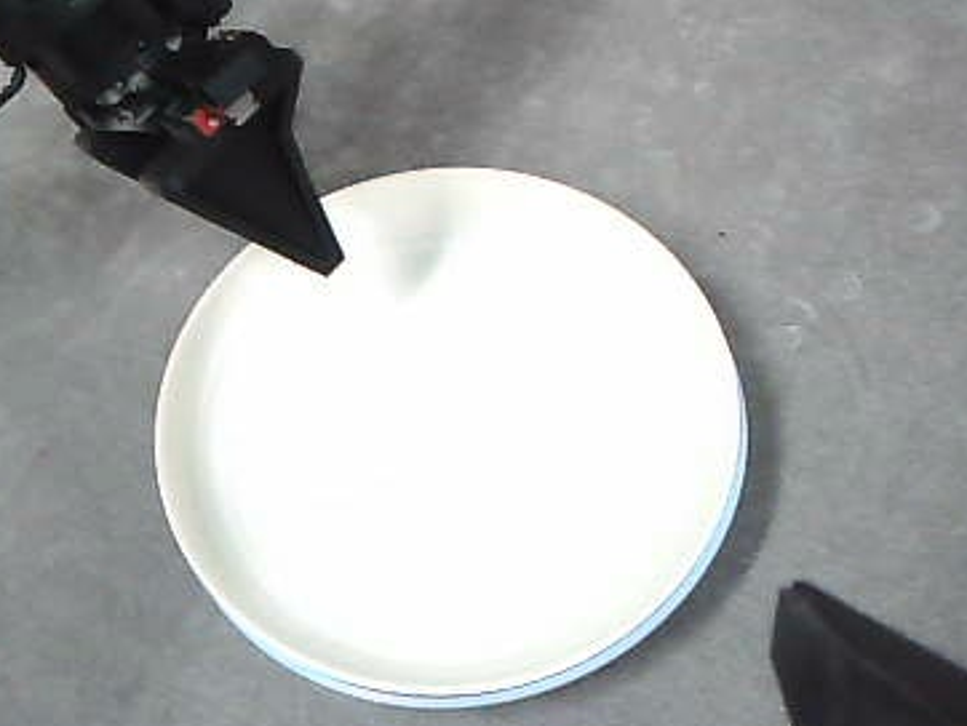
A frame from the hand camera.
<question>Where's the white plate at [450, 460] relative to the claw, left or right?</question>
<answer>The white plate at [450, 460]? right.</answer>
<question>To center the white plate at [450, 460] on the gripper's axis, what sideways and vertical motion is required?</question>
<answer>Move the gripper 0.043 m right and 0.129 m down.</answer>
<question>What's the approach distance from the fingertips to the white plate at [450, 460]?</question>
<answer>Roughly 0.288 m.</answer>
